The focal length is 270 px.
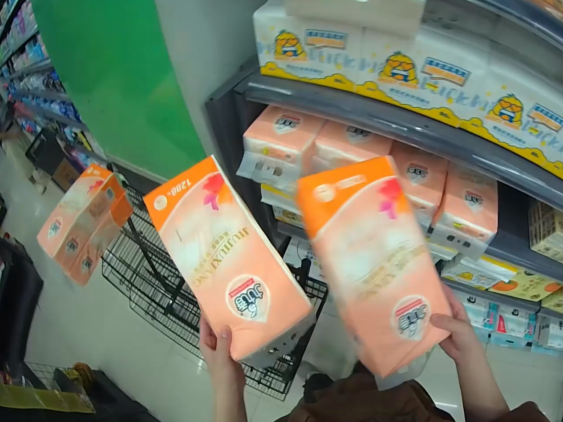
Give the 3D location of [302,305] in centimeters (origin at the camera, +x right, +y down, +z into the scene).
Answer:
(2.8, 14.4, 40.1)

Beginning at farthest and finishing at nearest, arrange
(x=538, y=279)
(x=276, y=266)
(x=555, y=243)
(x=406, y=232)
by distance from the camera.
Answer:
(x=538, y=279), (x=555, y=243), (x=276, y=266), (x=406, y=232)

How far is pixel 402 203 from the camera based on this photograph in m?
0.384

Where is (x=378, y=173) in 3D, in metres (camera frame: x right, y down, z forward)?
(0.145, -0.058, 0.394)

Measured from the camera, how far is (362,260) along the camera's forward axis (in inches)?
14.23

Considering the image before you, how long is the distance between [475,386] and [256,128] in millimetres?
685

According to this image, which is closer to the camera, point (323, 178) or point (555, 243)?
point (323, 178)

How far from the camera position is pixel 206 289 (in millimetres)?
396

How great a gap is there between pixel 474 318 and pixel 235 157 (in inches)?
57.32

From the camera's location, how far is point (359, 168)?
15.62 inches

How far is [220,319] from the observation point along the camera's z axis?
0.383 m

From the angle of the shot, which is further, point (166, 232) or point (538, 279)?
point (538, 279)

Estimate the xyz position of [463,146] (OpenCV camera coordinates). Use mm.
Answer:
(340, -129, 427)

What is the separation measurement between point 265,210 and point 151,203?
0.617 meters

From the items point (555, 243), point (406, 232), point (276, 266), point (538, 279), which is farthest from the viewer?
point (538, 279)

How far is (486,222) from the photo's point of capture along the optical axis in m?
0.529

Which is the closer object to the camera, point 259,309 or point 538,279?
point 259,309

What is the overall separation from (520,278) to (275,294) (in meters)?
0.917

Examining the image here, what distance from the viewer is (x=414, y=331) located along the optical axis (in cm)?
34.4

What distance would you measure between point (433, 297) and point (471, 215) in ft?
1.042

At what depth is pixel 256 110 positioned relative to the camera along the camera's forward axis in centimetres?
62.5

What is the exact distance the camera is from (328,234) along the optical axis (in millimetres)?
374

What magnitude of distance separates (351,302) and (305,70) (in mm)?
416
